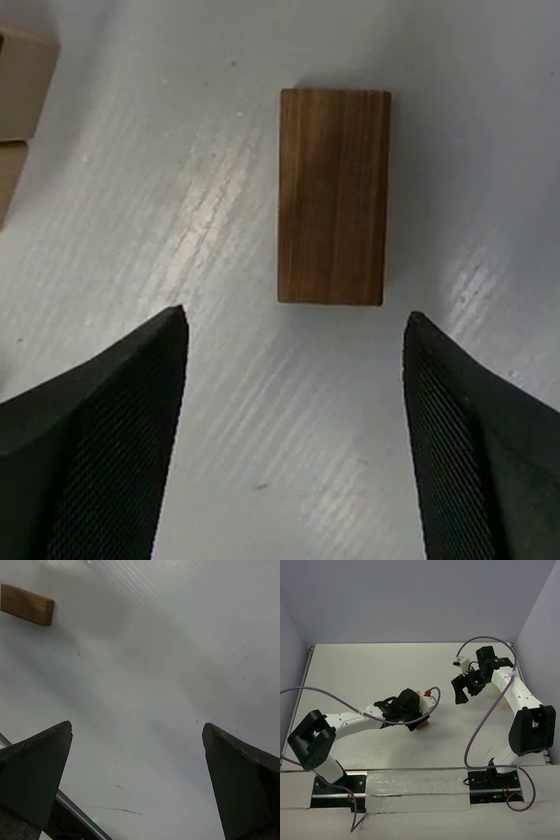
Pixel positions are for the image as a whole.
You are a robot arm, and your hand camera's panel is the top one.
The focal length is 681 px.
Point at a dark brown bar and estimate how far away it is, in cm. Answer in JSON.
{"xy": [333, 195], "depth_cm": 18.6}
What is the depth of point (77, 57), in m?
0.200
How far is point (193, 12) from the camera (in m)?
0.194
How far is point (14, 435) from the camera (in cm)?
7.9
